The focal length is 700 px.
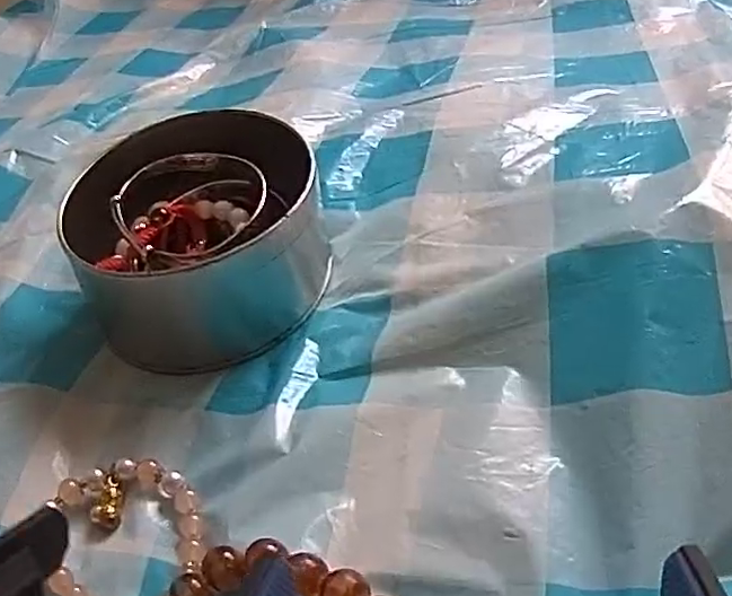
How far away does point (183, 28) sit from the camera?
590 millimetres

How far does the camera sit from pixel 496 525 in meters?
0.168

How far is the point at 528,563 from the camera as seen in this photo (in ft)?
0.523

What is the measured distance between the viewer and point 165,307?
0.222 meters

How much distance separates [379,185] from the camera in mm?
299

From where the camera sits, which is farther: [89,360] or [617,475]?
[89,360]

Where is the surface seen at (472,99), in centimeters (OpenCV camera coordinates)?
(5.2, -10.3, 34.6)

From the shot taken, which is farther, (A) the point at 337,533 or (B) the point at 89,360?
(B) the point at 89,360

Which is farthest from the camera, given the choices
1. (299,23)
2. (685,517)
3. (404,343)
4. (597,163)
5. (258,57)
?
(299,23)

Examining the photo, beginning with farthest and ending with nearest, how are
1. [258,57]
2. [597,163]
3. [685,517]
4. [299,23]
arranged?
[299,23], [258,57], [597,163], [685,517]

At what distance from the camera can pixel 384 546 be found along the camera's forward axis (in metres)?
0.169

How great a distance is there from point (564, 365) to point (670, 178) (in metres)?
0.094

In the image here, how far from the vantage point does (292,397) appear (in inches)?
8.63

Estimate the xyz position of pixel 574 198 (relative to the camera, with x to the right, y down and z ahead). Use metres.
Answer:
(0.078, -0.039, 0.255)

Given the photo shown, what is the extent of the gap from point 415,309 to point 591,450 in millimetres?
82

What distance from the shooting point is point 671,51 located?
14.28 inches

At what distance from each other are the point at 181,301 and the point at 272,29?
14.98 inches

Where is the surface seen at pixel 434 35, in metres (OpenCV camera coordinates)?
(0.042, -0.183, 0.458)

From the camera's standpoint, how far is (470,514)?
172 millimetres

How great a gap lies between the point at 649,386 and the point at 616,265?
46 mm

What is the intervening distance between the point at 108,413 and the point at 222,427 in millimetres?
45

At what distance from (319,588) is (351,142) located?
0.230 metres

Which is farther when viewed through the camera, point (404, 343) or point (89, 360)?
point (89, 360)
